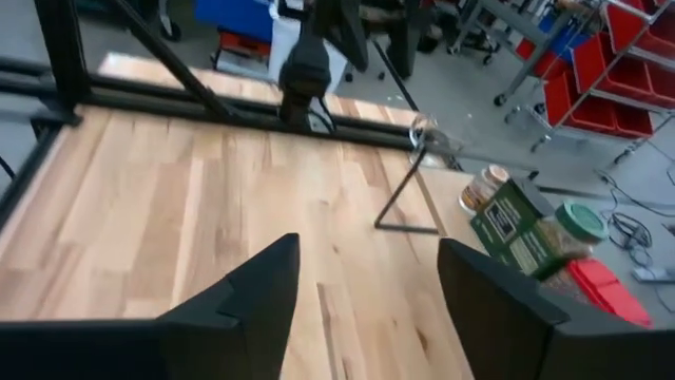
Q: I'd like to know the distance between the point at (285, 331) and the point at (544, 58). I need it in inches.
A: 156.7
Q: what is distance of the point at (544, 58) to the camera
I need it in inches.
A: 128.4
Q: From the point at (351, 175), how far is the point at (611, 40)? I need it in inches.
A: 127.2
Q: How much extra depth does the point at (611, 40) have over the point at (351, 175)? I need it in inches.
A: 81.4
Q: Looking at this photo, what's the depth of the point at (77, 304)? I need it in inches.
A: 14.1
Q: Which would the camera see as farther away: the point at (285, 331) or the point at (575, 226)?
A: point at (575, 226)
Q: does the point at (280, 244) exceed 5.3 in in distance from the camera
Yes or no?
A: No
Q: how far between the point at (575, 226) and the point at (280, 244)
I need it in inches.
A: 12.1
